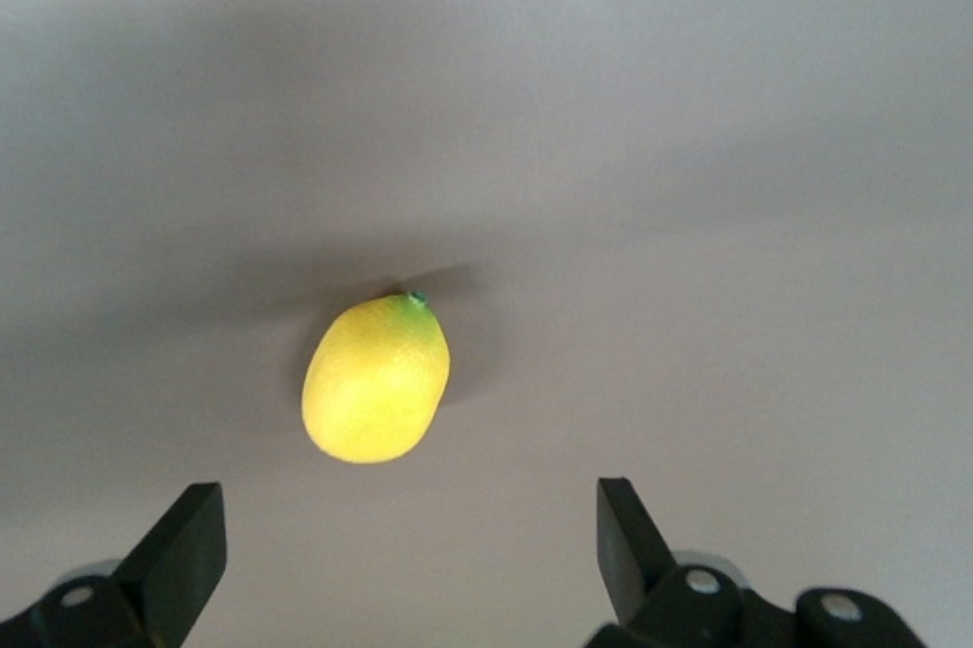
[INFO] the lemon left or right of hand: left
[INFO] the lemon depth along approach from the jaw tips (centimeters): 10.5
